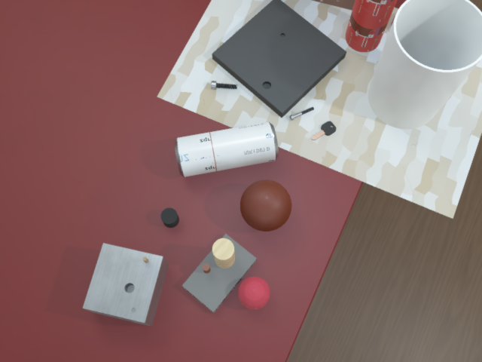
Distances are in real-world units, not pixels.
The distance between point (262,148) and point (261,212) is 0.091 m.
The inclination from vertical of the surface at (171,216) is 90°.
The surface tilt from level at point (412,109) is 88°.
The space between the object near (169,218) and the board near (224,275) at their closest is 0.060 m.
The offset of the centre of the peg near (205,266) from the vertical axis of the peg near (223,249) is 0.027 m.
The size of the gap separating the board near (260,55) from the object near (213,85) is 0.008 m.
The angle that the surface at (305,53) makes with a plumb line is 90°.
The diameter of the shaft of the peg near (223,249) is 0.026 m.
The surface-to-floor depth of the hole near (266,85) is 0.007 m.
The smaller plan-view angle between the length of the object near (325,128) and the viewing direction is 57°.
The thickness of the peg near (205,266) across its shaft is 0.009 m.
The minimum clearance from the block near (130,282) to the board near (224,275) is 0.025 m.
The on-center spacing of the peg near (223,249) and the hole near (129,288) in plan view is 0.120 m.
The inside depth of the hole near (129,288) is 0.016 m.
